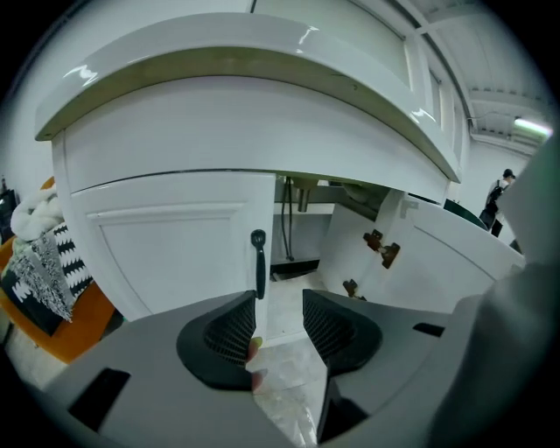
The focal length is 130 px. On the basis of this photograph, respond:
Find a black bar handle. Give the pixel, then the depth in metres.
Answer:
[259, 262], 0.154 metres

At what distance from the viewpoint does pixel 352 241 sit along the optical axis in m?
0.376

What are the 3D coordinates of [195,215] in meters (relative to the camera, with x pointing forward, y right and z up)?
(0.127, -0.088, 0.010)

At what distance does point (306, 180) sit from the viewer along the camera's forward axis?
38.3 cm

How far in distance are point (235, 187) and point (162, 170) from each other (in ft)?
0.249

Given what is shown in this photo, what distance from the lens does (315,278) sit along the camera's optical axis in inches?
22.06

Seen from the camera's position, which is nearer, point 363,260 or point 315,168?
point 315,168

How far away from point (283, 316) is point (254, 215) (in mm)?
411

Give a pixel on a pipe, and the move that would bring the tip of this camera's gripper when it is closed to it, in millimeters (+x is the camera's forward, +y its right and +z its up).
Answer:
(303, 200), offset (324, 74, 136)

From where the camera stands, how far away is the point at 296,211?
2.001 feet

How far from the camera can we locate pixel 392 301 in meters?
0.227

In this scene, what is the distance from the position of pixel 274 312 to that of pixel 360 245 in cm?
35.6

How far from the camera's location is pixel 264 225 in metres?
0.153

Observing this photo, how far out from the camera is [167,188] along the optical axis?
106 millimetres

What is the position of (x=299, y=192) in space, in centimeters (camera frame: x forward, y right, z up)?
(43.0, 6.9, 10.8)

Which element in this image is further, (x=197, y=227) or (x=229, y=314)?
(x=197, y=227)

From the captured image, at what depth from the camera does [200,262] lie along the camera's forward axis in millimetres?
153

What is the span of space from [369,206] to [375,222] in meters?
0.075

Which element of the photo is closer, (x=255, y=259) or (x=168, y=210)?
(x=168, y=210)
